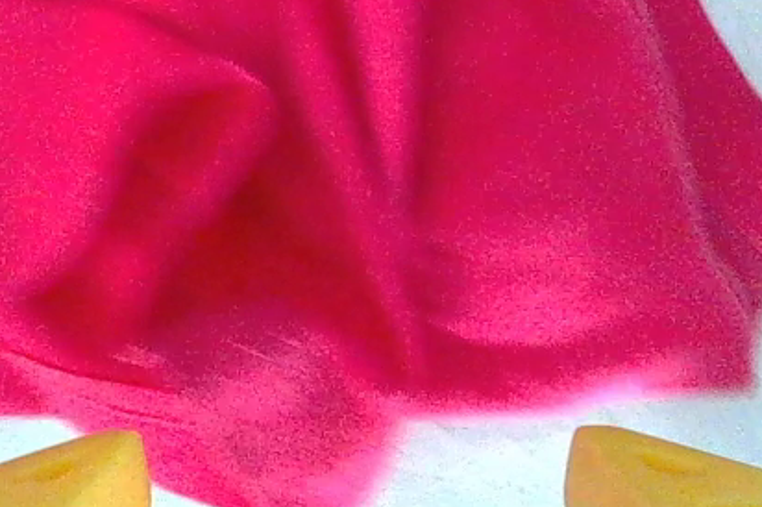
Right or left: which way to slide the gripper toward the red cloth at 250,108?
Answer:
left
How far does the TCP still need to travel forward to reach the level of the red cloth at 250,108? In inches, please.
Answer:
3.2
